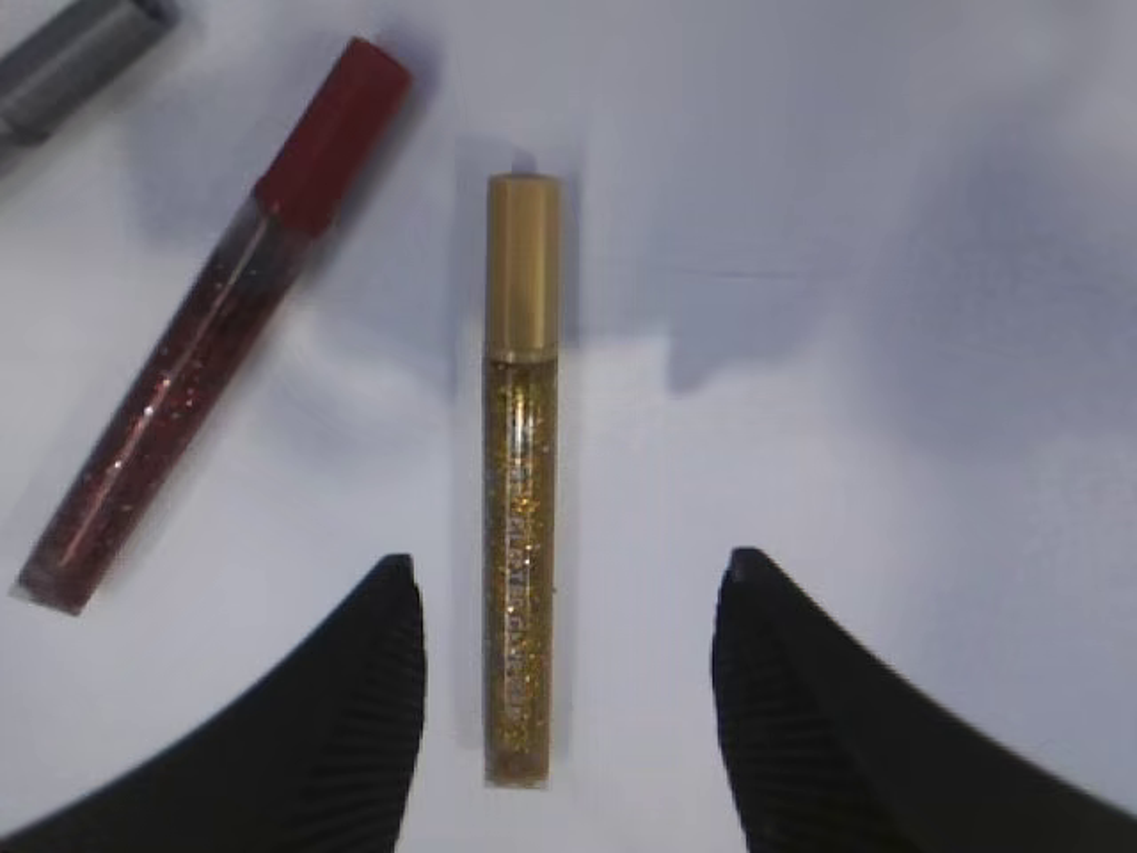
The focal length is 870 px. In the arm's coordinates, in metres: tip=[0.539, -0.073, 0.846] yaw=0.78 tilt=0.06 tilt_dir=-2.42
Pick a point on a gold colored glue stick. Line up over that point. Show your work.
Gold colored glue stick: at (523, 294)
Where the gripper would land: (575, 407)
Error right in the image ≈ -0.009 m
Error up in the image ≈ 0.025 m
Image right, in the arm's axes = (cos(yaw), sin(yaw)) = (cos(0.78), sin(0.78)) = (0.711, 0.703)
Image up, in the arm's axes = (-sin(yaw), cos(yaw)) = (-0.703, 0.711)
Move = error right × image right + error up × image up = -0.009 × (0.711, 0.703) + 0.025 × (-0.703, 0.711) = (-0.024, 0.011) m
Target = tip + move = (0.539, -0.073) + (-0.024, 0.011) = (0.515, -0.062) m
Distance to move = √((-0.024)² + 0.011²) = 0.026 m
Lined up before moving (within 0.02 m)? 0.026 ≥ 0.02, so no
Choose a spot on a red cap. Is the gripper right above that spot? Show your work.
Red cap: at (357, 102)
Where the gripper would land: (575, 407)
Error right in the image ≈ -0.036 m
Error up in the image ≈ 0.057 m
Image right, in the arm's axes = (cos(yaw), sin(yaw)) = (cos(0.78), sin(0.78)) = (0.711, 0.703)
Image up, in the arm's axes = (-sin(yaw), cos(yaw)) = (-0.703, 0.711)
Move = error right × image right + error up × image up = -0.036 × (0.711, 0.703) + 0.057 × (-0.703, 0.711) = (-0.066, 0.015) m
Target = tip + move = (0.539, -0.073) + (-0.066, 0.015) = (0.473, -0.058) m
Distance to move = √((-0.066)² + 0.015²) = 0.068 m
Lined up (within 0.02 m)? 0.068 ≥ 0.02, so no
